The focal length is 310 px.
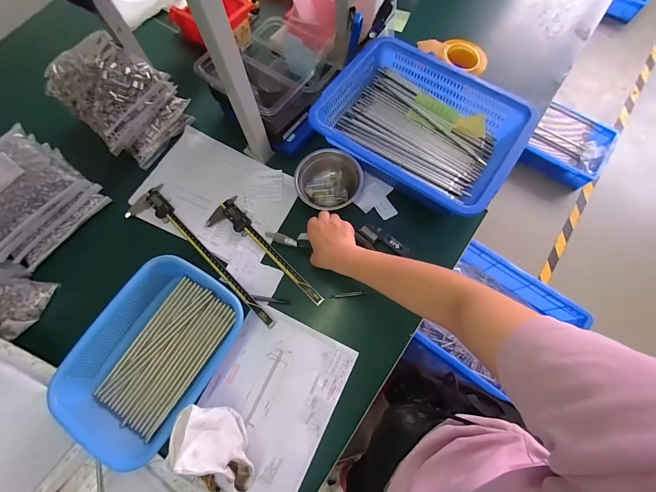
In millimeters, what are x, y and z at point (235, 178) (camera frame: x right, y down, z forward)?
(-192, -140, 643)

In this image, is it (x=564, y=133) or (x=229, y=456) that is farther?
(x=564, y=133)

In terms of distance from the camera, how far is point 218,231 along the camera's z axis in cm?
61.0

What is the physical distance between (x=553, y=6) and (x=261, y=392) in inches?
42.19

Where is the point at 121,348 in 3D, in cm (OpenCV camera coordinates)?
(-35.8, 17.7, 53.5)

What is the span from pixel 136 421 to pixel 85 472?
9.7 cm

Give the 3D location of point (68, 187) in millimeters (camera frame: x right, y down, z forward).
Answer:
(-462, -104, 550)

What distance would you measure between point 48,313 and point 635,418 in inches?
31.21

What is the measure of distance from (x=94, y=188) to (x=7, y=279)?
213mm

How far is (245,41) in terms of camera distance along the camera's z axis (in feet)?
2.35

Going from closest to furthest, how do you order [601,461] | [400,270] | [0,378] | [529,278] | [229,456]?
1. [601,461]
2. [400,270]
3. [229,456]
4. [0,378]
5. [529,278]

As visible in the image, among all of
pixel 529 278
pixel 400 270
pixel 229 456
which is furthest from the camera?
pixel 529 278

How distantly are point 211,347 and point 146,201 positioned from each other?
12.52 inches

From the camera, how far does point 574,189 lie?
129.4 centimetres

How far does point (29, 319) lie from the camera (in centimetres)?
55.5

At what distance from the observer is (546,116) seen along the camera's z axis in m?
1.37

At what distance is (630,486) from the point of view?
0.453ft

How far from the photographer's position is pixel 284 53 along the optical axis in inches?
27.30

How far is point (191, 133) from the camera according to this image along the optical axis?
0.67m

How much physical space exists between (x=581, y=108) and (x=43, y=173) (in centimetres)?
208.3

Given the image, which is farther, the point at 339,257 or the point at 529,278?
the point at 529,278

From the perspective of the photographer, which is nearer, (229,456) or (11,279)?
(229,456)

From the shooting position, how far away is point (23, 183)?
0.53 m
